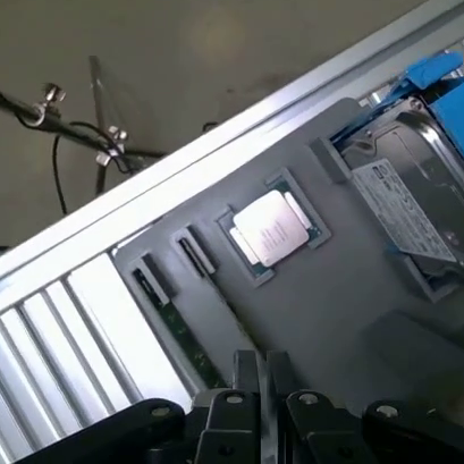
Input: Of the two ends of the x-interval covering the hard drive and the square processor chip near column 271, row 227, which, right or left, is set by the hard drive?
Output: right
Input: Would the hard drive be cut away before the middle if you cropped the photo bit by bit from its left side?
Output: no
